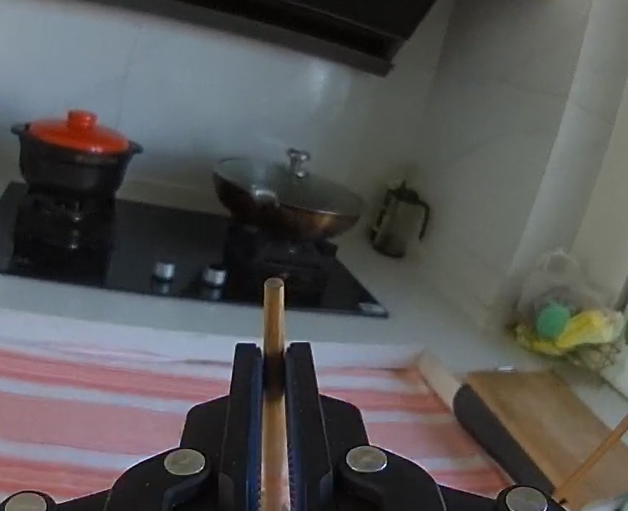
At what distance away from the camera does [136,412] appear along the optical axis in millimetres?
592

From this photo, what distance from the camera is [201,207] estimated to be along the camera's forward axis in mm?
1224

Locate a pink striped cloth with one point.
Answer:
(5, 426)

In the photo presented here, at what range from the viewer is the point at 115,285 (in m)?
0.754

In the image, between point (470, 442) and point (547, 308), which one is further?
point (547, 308)

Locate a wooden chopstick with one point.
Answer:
(273, 326)

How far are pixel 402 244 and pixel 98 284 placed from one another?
0.830 metres

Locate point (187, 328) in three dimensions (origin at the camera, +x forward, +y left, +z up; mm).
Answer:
(716, 180, -105)

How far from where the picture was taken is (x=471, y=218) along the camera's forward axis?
1149 mm

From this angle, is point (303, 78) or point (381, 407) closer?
point (381, 407)

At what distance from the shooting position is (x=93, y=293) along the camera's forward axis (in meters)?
0.716

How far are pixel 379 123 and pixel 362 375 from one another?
739 millimetres

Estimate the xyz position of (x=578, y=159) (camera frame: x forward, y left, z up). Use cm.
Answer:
(98.6, -56.9, 19.6)

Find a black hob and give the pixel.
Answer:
(172, 250)

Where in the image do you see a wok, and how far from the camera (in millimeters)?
(289, 199), 909 millimeters

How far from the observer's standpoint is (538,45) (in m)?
0.987

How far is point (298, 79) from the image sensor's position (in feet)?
3.968

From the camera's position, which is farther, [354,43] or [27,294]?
[354,43]

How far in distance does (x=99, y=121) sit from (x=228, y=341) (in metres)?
0.655

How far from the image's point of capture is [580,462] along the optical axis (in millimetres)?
627

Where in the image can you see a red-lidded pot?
(75, 159)

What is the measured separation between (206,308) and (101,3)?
722 mm
